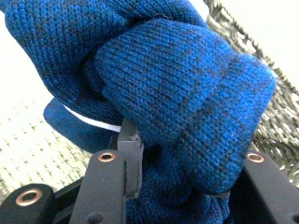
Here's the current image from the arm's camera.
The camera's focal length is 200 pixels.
[INFO] line length the spot at pixel [20, 148] to the blue knit garment at [162, 88]: 0.22m
[INFO] camera range to the blue knit garment at [162, 88]: 0.07m
[INFO] range the spot at pixel [278, 125] to the spot at pixel [143, 31]: 0.15m
[INFO] the spot at pixel [171, 45] depth (from camera): 0.07m
